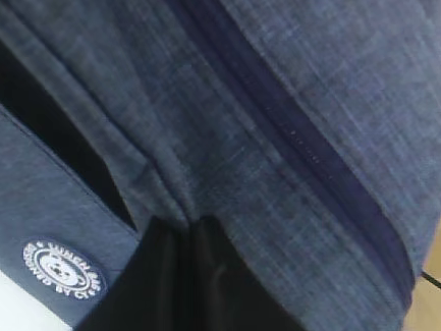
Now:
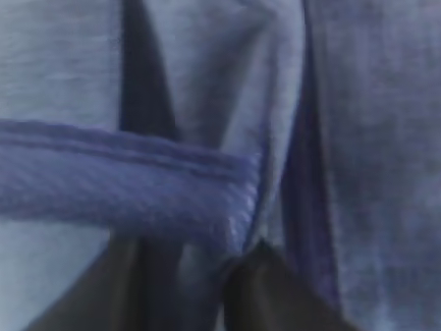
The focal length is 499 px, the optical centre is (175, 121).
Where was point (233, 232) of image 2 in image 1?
moved
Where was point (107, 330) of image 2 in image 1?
on the gripper
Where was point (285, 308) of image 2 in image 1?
on the gripper
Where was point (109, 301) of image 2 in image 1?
on the gripper
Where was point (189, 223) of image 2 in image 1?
moved
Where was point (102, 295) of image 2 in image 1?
on the gripper
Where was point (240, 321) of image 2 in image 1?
on the gripper
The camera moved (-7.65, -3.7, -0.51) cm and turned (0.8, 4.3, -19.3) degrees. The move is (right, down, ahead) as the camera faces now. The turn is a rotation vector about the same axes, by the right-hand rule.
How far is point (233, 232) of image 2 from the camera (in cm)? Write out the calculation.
Match in image 1: it moved, so can't triangulate
Estimated depth ≈ 8.9 cm
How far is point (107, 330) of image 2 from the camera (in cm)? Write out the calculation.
Match in image 1: it moves with the camera, so can't triangulate
Estimated depth ≈ 7.2 cm
